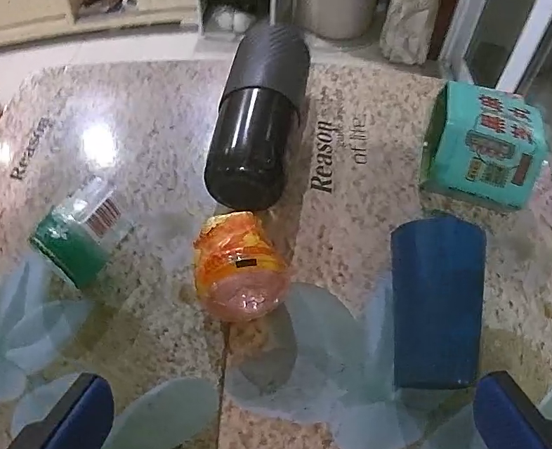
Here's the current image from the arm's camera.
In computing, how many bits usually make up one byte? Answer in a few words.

Eight bits

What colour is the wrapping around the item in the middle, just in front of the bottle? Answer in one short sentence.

The wrapping is mostly orange.

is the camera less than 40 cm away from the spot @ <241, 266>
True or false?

True

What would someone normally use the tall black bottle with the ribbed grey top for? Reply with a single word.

Drinking

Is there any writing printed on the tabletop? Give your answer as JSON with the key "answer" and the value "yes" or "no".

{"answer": "yes"}

